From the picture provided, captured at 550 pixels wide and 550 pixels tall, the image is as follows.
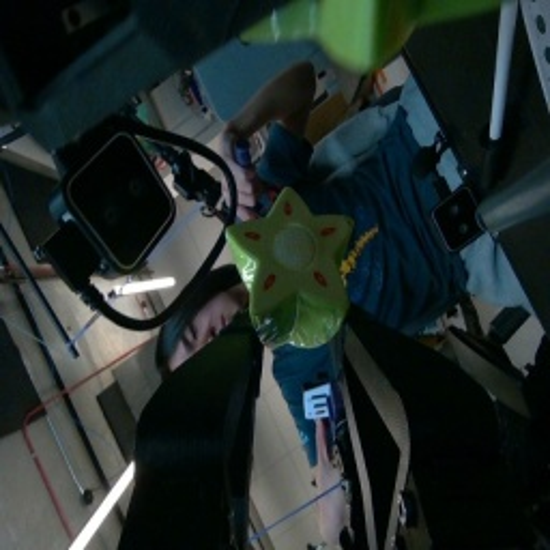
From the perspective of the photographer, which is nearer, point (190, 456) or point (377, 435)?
point (190, 456)

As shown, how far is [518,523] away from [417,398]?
0.077 ft

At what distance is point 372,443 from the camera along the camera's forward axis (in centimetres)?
10.8

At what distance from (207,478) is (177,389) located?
1.9 cm

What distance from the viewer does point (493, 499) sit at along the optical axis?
0.217ft

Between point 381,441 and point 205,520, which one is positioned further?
point 381,441

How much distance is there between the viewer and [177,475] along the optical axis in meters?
0.071

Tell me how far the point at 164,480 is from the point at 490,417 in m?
0.070

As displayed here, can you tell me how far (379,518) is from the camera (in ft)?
0.329

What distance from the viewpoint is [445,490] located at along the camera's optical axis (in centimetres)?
6.8

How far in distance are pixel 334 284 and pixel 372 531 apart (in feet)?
0.192

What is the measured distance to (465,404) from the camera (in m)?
0.073

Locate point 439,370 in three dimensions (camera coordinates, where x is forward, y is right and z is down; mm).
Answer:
(83, 41, 17)

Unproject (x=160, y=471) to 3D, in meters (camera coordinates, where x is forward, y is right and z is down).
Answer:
(0.071, -0.024, 0.031)

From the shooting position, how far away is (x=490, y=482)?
0.069 metres

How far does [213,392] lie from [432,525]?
5.1 cm

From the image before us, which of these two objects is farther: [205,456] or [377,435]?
[377,435]

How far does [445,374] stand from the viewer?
0.266 feet

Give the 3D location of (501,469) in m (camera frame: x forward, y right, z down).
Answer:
(0.070, 0.048, 0.031)

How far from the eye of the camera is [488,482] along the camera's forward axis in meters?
0.069
